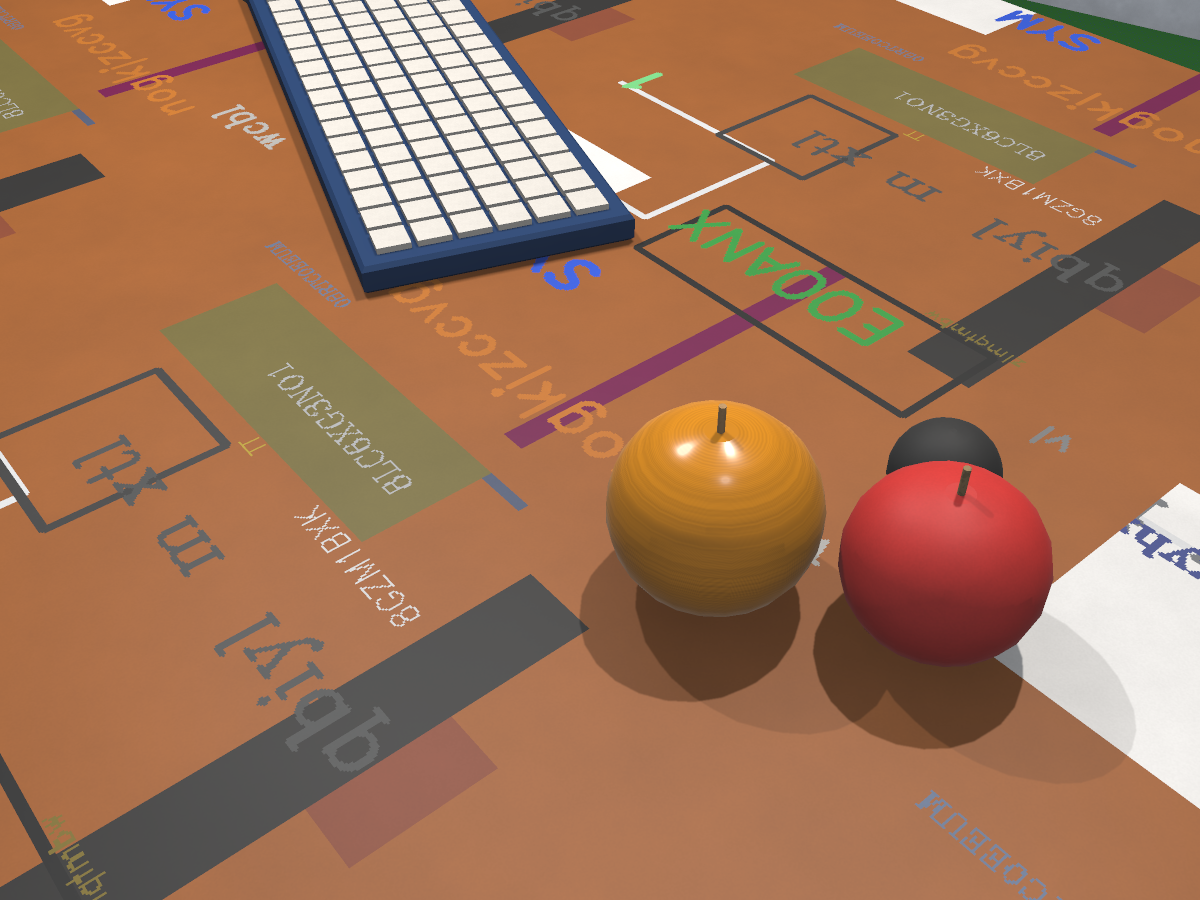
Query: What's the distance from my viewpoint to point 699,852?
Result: 355 millimeters.
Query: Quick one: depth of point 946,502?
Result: 375 millimeters.
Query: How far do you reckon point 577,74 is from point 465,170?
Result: 152 millimeters.
